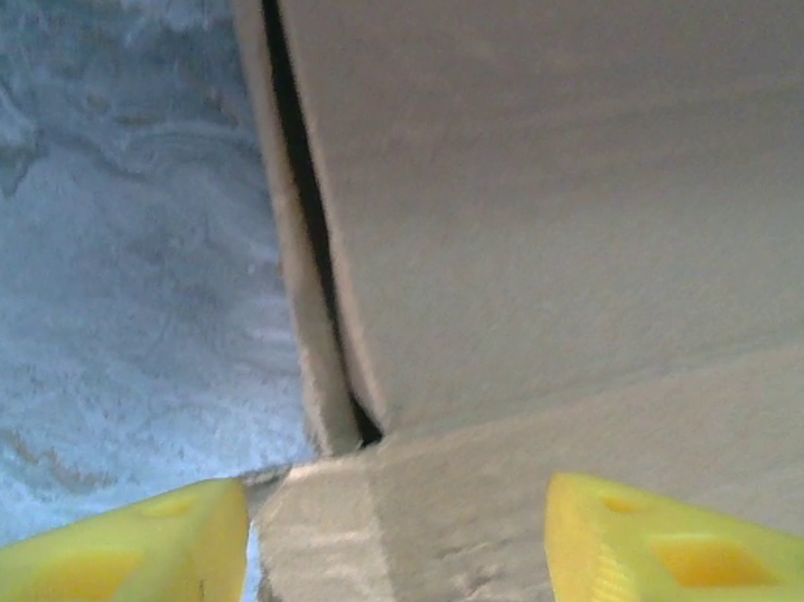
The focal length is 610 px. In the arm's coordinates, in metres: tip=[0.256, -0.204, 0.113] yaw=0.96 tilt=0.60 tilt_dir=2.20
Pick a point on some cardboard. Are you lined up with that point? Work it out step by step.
Cardboard: pixel (574, 142)
Going straight down, the gripper lands at: (323, 431)
Offset right in the picture ≈ 0.087 m
Offset up in the picture ≈ 0.097 m
Picture right, in the arm's axes = (cos(yaw), sin(yaw)) = (cos(0.96), sin(0.96)) = (0.574, 0.819)
Picture up, in the arm's axes = (-sin(yaw), cos(yaw)) = (-0.819, 0.574)
Move = offset right * picture right + offset up * picture up = 0.087 * (0.574, 0.819) + 0.097 * (-0.819, 0.574) = (-0.030, 0.127) m
Goal = tip + move = (0.256, -0.204) + (-0.030, 0.127) = (0.226, -0.077) m
Distance to move = sqrt((-0.030)^2 + 0.127^2) = 0.130 m
Lined up (within 0.02 m)? 0.130 >= 0.02, so no
